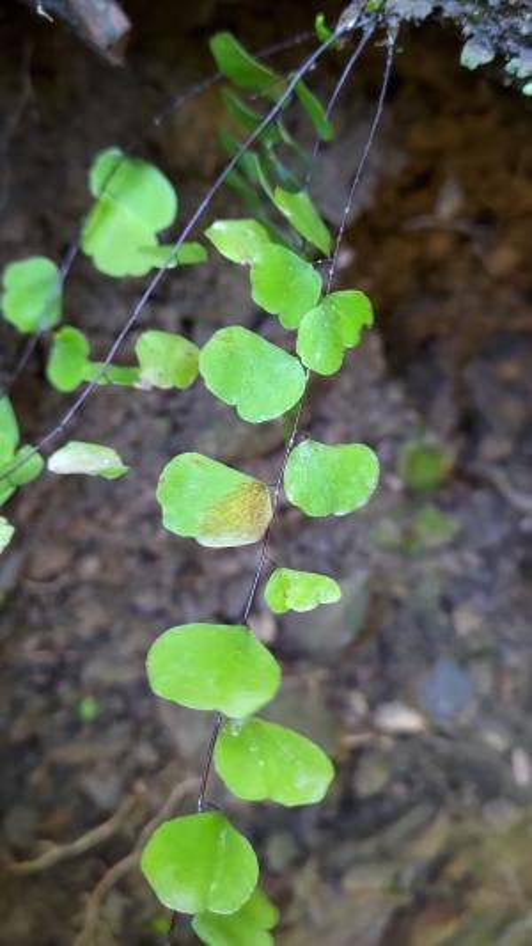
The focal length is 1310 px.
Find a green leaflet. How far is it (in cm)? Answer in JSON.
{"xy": [213, 670], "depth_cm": 17.5}
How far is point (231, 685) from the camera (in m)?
0.173
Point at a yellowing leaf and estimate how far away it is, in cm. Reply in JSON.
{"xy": [213, 503], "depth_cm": 18.3}
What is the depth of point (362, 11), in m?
0.204
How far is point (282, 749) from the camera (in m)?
0.182
